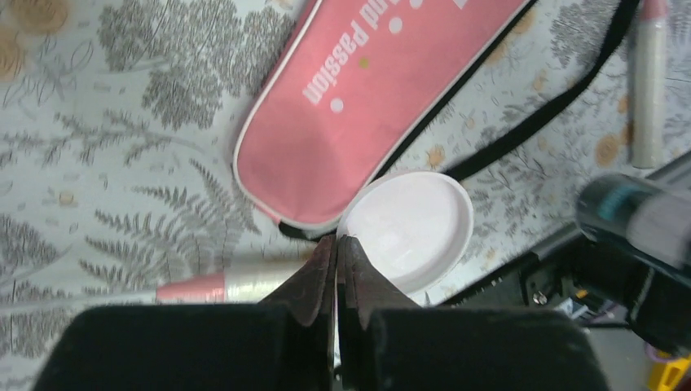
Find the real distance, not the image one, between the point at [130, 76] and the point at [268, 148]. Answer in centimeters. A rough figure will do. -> ~10cm.
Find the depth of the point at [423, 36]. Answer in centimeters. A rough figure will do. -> ~28cm.
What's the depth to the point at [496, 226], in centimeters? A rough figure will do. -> ~38cm.
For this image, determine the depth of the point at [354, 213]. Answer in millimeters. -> ~140mm.
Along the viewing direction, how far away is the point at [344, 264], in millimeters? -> ~106mm.
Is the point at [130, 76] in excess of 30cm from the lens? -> No.
